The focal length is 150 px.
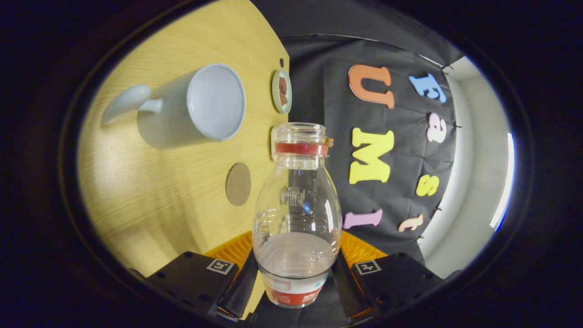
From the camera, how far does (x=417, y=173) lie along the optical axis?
2.587ft

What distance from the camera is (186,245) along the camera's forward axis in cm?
14.0

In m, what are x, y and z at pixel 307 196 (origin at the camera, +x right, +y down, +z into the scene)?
(0.007, 0.017, 0.081)

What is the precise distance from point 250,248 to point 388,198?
103.0 cm

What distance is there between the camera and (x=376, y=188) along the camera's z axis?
840 mm

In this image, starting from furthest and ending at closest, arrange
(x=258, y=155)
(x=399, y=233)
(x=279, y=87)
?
(x=399, y=233) > (x=279, y=87) > (x=258, y=155)

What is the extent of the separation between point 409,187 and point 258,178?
3.295 ft

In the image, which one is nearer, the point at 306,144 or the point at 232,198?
the point at 306,144

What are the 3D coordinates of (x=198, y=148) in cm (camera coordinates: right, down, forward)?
(-14.0, -3.5, 18.3)

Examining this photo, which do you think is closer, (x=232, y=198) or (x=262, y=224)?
(x=262, y=224)

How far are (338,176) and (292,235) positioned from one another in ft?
2.608

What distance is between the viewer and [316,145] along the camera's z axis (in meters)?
0.083

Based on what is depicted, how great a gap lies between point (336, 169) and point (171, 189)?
30.94 inches

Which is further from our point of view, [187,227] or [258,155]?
[258,155]

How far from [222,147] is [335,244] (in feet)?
0.793

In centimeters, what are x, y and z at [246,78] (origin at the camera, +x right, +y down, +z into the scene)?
(-11.4, -24.4, 27.3)

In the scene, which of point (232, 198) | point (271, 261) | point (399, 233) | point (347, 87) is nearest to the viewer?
point (271, 261)

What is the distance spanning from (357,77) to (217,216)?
36.88 inches

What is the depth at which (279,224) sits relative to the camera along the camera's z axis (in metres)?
0.079

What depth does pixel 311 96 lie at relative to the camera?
0.697 meters

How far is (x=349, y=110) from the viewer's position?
70.6 centimetres

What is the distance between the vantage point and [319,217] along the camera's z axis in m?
0.080

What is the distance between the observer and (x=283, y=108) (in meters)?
0.535
